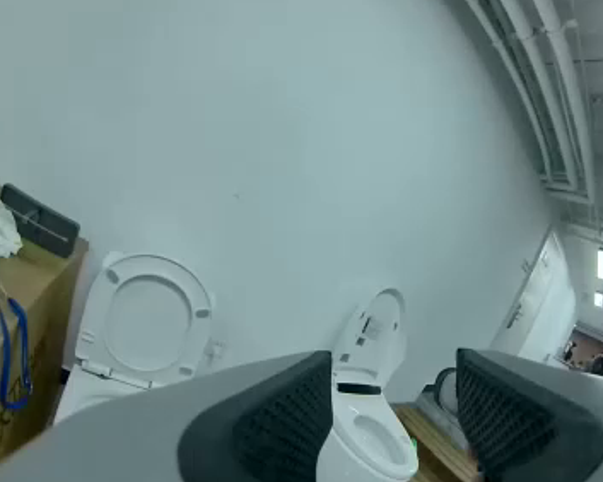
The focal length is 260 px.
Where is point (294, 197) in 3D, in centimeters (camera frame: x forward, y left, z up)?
(108.1, 3.1, 17.7)

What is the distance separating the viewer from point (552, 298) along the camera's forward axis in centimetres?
264.5

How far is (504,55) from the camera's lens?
0.994 metres

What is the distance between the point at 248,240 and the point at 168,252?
11.94 inches

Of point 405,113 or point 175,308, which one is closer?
point 175,308

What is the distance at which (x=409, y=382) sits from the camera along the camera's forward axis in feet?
5.704

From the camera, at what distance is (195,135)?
0.909 meters

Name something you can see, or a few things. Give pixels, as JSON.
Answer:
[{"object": "raised seat", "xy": [144, 320]}]

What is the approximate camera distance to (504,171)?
4.850 ft

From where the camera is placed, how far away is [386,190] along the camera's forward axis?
3.960 feet

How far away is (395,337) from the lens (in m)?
1.357

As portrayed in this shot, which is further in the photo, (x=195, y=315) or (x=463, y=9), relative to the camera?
(x=463, y=9)

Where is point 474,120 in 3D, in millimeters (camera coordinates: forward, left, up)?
(1252, -1020, 769)

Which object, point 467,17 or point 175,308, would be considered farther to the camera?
point 467,17

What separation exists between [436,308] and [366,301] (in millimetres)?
721

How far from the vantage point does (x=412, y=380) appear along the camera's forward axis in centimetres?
174.6

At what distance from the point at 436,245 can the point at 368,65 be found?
1.088 m

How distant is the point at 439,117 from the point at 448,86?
19.9cm
